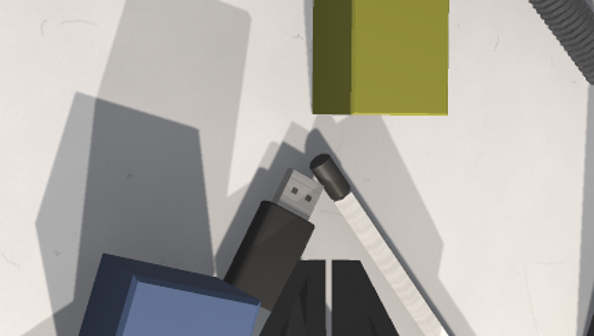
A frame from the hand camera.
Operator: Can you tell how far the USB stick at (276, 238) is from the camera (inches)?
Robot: 9.4 in.
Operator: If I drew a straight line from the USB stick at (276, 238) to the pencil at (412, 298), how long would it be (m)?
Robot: 0.055 m.
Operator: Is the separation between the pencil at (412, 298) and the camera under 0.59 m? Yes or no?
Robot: Yes.
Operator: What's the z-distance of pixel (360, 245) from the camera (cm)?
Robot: 26.1 cm.
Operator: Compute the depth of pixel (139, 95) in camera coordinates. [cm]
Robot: 22.6 cm.
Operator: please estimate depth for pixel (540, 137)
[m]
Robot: 0.292 m.
